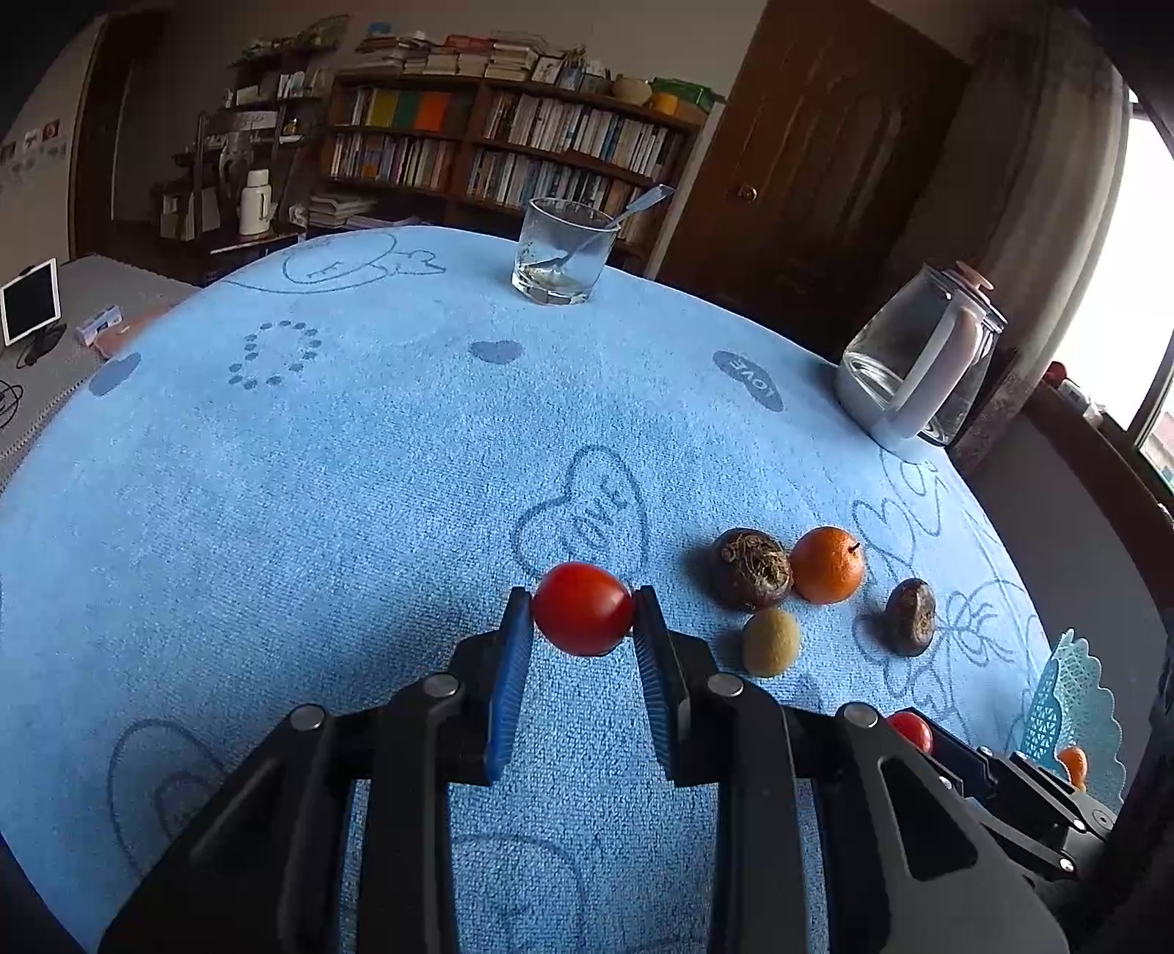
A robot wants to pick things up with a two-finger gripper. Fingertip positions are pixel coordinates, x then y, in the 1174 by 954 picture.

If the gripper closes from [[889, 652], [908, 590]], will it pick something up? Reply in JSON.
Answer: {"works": true}

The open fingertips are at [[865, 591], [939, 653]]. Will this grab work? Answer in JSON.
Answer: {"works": true}

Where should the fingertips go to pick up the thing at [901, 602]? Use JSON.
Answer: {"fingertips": [[878, 578], [929, 669]]}

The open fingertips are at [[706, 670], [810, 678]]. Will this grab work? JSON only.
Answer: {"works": true}

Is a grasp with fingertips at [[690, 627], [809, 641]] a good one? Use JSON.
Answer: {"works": true}

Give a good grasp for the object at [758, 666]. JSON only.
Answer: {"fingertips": [[693, 652], [812, 650]]}

